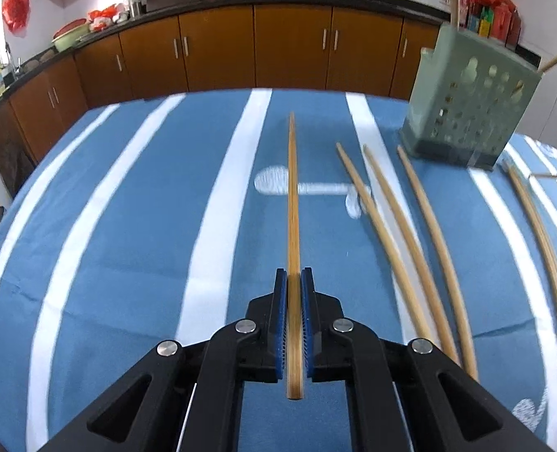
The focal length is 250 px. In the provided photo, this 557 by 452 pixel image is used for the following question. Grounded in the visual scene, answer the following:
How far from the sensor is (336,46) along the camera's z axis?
102.6 cm

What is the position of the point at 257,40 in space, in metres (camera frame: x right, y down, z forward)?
(-0.117, -0.907, 1.012)

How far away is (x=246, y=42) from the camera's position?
101.6 centimetres

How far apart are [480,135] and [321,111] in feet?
0.63

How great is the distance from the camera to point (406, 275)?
14.9 centimetres

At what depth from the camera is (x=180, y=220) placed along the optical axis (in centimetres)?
18.4

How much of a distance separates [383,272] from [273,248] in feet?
0.24

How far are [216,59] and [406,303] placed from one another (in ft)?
4.48

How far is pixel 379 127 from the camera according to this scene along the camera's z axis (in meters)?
0.27

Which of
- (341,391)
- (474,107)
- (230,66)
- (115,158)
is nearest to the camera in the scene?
(341,391)

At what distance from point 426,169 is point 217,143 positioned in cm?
21.5

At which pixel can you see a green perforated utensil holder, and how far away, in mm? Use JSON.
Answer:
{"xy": [471, 109], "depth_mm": 174}

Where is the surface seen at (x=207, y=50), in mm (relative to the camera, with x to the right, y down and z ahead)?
(-380, -885, 1034)

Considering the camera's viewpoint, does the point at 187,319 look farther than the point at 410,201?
No

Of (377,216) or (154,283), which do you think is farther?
(377,216)

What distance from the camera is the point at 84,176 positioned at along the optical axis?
0.733ft

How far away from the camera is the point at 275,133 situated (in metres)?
0.26

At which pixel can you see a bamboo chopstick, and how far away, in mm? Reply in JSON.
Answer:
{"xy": [292, 192], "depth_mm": 172}

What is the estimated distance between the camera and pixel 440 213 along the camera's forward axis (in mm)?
185
